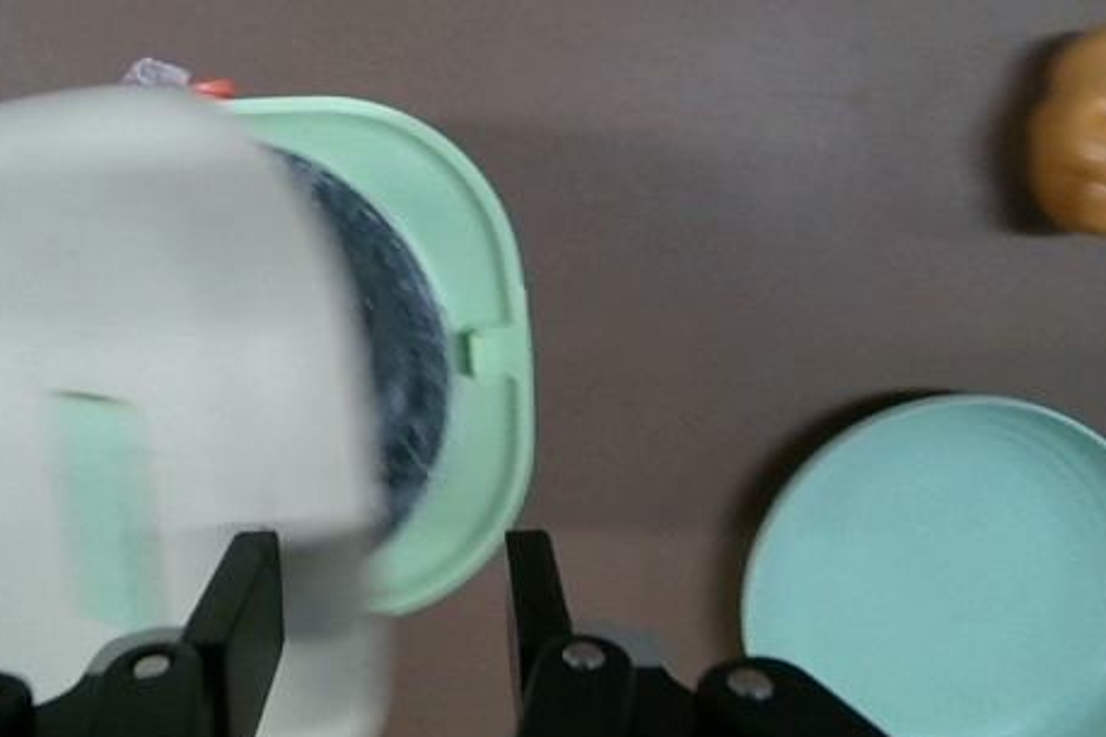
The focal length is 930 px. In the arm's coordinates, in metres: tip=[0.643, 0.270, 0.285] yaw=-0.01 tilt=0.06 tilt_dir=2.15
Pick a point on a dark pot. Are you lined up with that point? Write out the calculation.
Dark pot: at (399, 329)
Spot straight below the gripper: (437, 394)
Error right in the image ≈ -0.009 m
Error up in the image ≈ 0.018 m
Image right, in the arm's axes = (cos(yaw), sin(yaw)) = (cos(-0.01), sin(-0.01)) = (1.000, -0.010)
Image up, in the arm's axes = (-sin(yaw), cos(yaw)) = (0.010, 1.000)
Move = error right × image right + error up × image up = -0.009 × (1.000, -0.010) + 0.018 × (0.010, 1.000) = (-0.009, 0.018) m
Target = tip + move = (0.643, 0.270) + (-0.009, 0.018) = (0.634, 0.288) m
Length of the move = √((-0.009)² + 0.018²) = 0.02012 m
Lined up (within 0.02 m)? 0.02012 ≥ 0.02, so no
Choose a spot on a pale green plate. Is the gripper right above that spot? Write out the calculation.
Pale green plate: at (967, 595)
Spot straight below the gripper: (437, 394)
Error right in the image ≈ 0.234 m
Error up in the image ≈ -0.143 m
Image right, in the arm's axes = (cos(yaw), sin(yaw)) = (cos(-0.01), sin(-0.01)) = (1.000, -0.010)
Image up, in the arm's axes = (-sin(yaw), cos(yaw)) = (0.010, 1.000)
Move = error right × image right + error up × image up = 0.234 × (1.000, -0.010) + (-0.143) × (0.010, 1.000) = (0.233, -0.145) m
Target = tip + move = (0.643, 0.270) + (0.233, -0.145) = (0.876, 0.125) m
Length of the move = √(0.233² + (-0.145)²) = 0.274 m
Lined up (within 0.02 m)? 0.274 ≥ 0.02, so no
